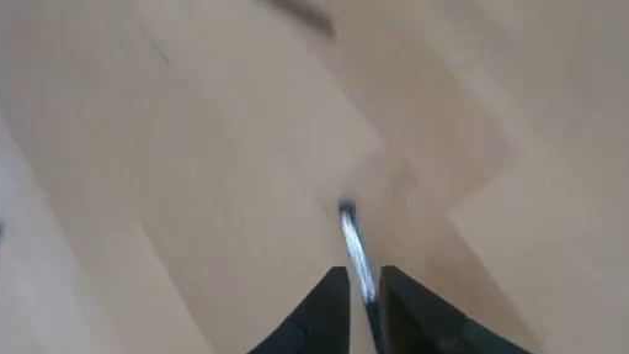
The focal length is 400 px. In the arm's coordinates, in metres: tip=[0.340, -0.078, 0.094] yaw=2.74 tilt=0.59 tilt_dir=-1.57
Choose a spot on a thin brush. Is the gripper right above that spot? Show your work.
Thin brush: pixel (355, 252)
Going straight down, the gripper lands at: (393, 293)
Offset right in the image ≈ -0.018 m
Offset up in the image ≈ 0.020 m
Image right, in the arm's axes = (cos(yaw), sin(yaw)) = (cos(2.74), sin(2.74)) = (-0.920, 0.391)
Image up, in the arm's axes = (-sin(yaw), cos(yaw)) = (-0.391, -0.920)
Move = offset right × image right + offset up × image up = -0.018 × (-0.920, 0.391) + 0.020 × (-0.391, -0.920) = (0.009, -0.025) m
Goal = tip + move = (0.340, -0.078) + (0.009, -0.025) = (0.349, -0.103) m
Length of the move = √(0.009² + (-0.025)²) = 0.027 m
Lined up (within 0.02 m)? 0.027 ≥ 0.02, so no
